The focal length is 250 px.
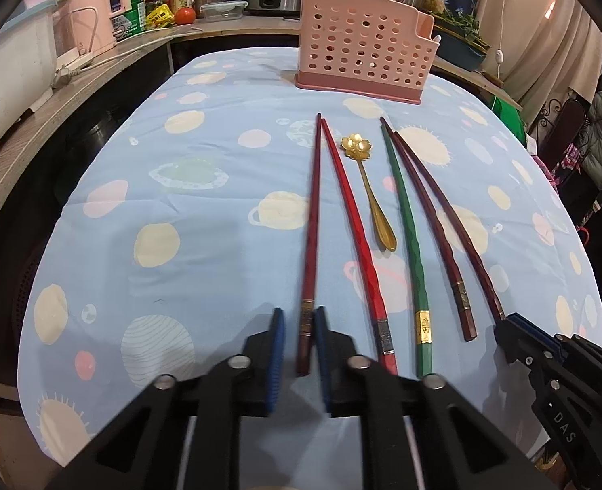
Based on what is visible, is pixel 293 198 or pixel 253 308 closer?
pixel 253 308

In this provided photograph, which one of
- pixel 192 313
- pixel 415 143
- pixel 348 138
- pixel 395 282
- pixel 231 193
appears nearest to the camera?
pixel 192 313

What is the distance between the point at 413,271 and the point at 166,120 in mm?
282

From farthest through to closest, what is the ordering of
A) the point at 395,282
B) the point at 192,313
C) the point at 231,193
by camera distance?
the point at 231,193
the point at 395,282
the point at 192,313

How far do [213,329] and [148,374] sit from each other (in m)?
0.047

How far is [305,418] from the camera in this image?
0.101 meters

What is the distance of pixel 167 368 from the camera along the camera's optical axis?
4.16 inches

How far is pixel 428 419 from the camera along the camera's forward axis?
5.3cm

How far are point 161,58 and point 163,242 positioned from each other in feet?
1.929

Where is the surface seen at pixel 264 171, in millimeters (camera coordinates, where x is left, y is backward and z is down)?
(28, -184, -56)

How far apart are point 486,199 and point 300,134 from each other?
19.7 centimetres

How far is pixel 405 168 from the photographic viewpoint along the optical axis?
0.204 meters

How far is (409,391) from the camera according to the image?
2.59 inches

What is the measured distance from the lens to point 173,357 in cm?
11.0

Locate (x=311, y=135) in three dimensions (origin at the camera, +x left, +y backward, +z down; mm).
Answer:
(-10, -215, -101)

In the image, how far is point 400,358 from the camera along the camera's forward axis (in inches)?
4.69

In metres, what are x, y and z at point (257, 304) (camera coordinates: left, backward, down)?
(0.023, -0.131, 0.032)

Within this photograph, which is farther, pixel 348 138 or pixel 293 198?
pixel 348 138

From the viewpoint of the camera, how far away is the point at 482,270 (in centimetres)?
15.0

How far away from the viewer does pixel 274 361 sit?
0.276 ft

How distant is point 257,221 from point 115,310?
0.110 m

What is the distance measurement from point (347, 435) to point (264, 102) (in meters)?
0.303

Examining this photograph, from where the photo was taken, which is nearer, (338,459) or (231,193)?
(338,459)
